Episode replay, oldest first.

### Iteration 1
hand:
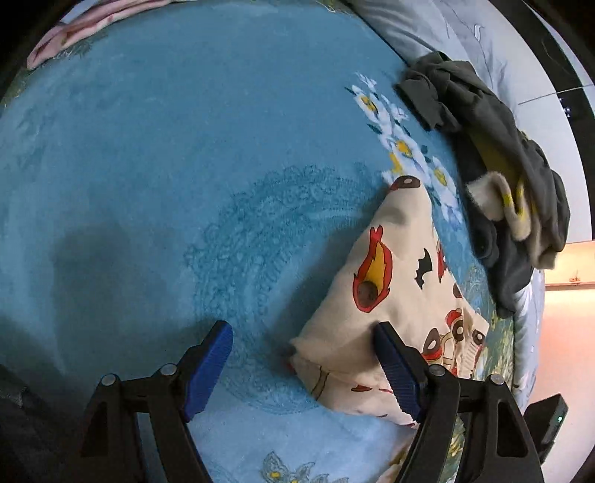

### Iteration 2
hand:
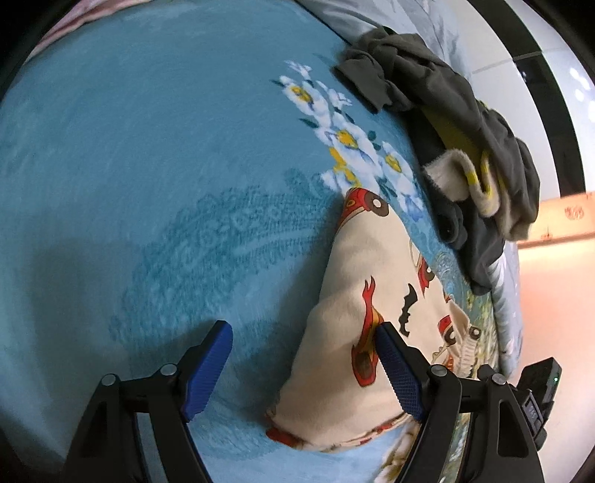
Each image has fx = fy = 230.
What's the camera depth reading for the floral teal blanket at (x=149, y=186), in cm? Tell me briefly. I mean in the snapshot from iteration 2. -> Around 10.4 centimetres.
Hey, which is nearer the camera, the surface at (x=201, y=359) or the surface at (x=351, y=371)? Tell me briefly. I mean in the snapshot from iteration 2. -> I'd say the surface at (x=201, y=359).
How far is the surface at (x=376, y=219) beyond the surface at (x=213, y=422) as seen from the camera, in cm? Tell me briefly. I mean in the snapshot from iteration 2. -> It's 5.4 centimetres deeper.
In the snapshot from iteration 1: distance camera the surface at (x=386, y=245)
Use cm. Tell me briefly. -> That's 13.7 centimetres.
